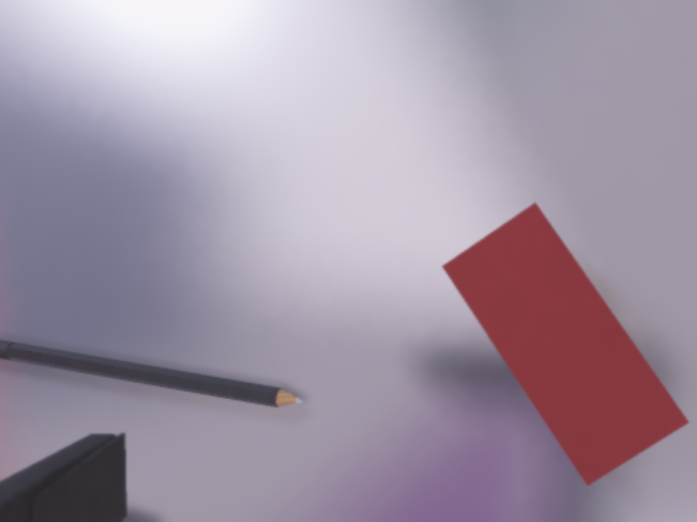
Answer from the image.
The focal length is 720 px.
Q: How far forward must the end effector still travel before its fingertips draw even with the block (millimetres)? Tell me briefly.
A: 76 mm more.
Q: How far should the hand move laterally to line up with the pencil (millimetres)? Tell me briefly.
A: Looks like 108 mm left.
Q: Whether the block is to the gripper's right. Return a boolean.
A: true
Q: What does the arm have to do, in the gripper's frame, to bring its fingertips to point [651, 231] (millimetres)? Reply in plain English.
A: To get to point [651, 231]: 77 mm right, 39 mm up and 125 mm forward.
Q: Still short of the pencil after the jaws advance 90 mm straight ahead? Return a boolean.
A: true
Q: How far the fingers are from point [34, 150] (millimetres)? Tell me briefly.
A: It's 245 mm.
